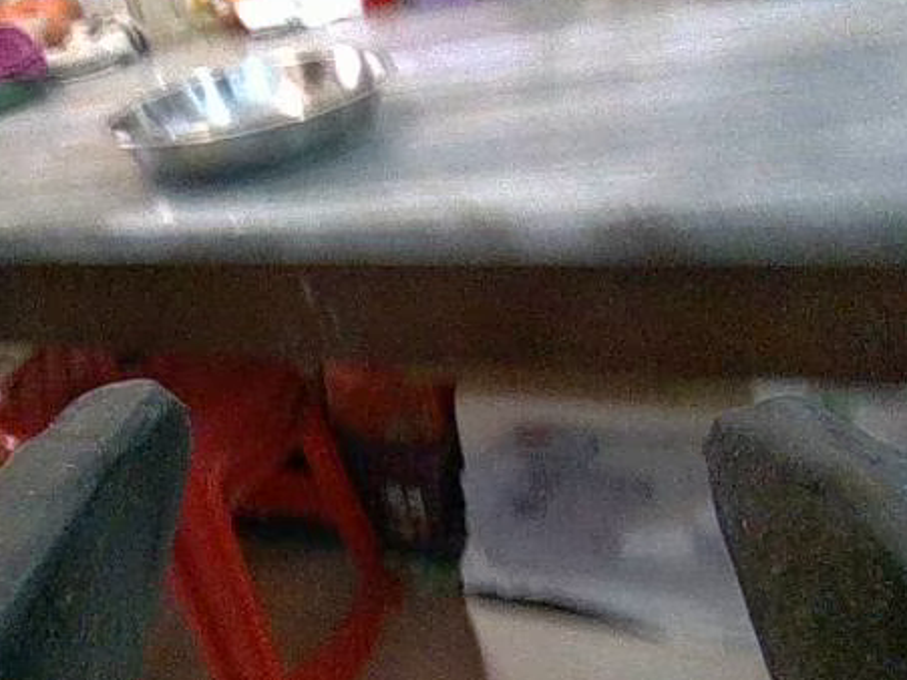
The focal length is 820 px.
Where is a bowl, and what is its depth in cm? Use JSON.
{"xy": [252, 105], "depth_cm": 47.7}
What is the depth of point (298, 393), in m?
0.84
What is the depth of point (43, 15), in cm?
96.7
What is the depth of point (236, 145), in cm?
38.9
